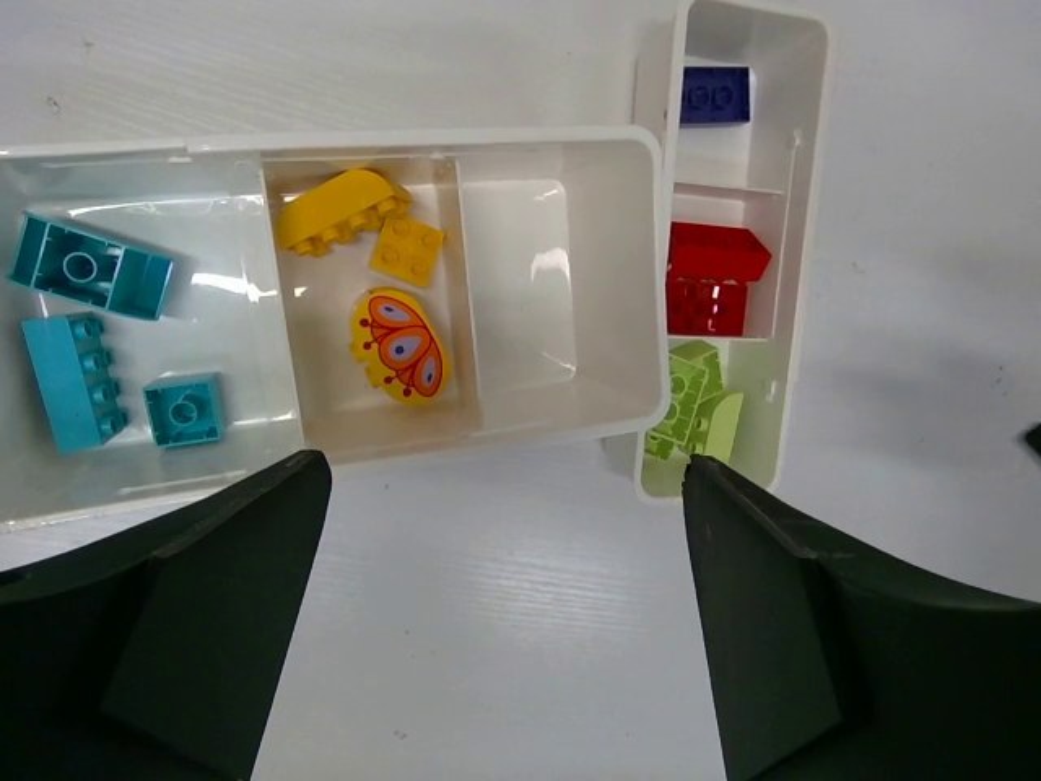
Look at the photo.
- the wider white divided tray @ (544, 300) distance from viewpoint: 38.6 cm
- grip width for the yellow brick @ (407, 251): 3.2 cm
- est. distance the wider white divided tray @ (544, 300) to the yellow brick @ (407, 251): 9.0 cm
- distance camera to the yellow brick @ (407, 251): 33.8 cm
